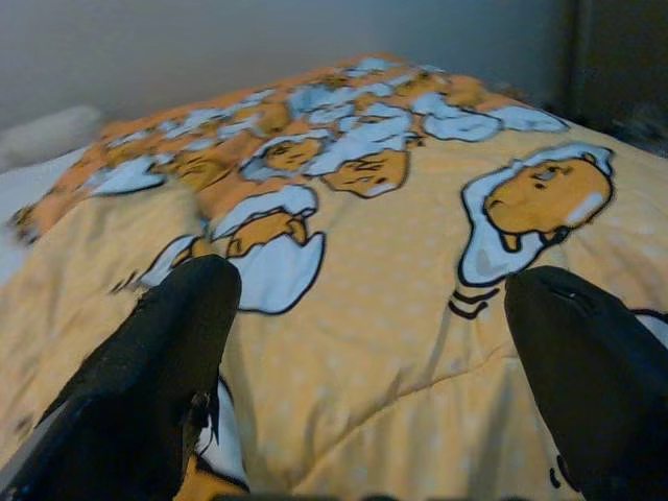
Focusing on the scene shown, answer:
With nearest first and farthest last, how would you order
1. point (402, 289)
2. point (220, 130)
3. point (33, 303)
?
1. point (402, 289)
2. point (33, 303)
3. point (220, 130)

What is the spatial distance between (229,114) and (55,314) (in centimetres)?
75.1

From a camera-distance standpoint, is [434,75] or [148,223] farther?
[434,75]

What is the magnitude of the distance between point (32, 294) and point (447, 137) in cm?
54.8

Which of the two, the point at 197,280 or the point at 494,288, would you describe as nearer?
the point at 197,280

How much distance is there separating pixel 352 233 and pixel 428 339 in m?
0.164

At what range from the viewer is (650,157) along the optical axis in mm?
456

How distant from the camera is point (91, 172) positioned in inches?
36.56

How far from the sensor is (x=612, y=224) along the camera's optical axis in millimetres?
375

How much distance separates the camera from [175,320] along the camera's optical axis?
0.070 metres

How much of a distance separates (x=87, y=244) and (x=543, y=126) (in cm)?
59.2

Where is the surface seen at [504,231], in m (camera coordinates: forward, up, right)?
(0.397, 0.021, 0.154)

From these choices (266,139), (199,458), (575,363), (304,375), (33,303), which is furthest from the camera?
(266,139)

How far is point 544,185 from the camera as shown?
442 millimetres

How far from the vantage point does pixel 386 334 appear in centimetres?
34.0

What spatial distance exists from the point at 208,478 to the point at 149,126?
1106 millimetres

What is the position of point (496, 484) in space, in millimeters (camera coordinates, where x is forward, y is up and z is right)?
(290, -157, 107)

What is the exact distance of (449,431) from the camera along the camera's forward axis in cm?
29.3

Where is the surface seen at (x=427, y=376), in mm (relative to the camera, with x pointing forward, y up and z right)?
(313, -90, 65)

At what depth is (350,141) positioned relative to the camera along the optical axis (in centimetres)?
67.9

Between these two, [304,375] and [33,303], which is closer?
[304,375]

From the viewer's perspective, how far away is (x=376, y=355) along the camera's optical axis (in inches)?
12.89

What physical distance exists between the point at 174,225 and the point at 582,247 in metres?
0.409
